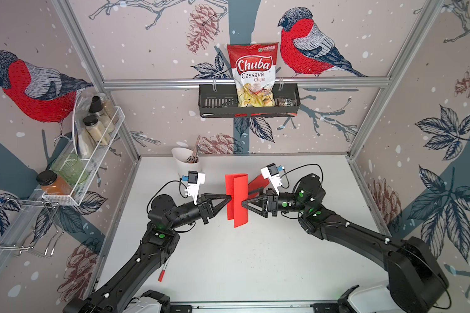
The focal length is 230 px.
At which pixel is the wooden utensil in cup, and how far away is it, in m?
(191, 159), 1.111 m
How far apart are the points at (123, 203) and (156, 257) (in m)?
0.67
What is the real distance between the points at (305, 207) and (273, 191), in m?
0.11
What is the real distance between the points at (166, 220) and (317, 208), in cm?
42.1
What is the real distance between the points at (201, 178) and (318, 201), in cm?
32.4
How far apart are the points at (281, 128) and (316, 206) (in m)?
0.64
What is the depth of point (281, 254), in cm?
88.6
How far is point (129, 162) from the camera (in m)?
1.26
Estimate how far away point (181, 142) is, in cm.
122.3
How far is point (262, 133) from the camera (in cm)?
120.5
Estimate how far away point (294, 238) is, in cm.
92.9
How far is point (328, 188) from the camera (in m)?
1.09
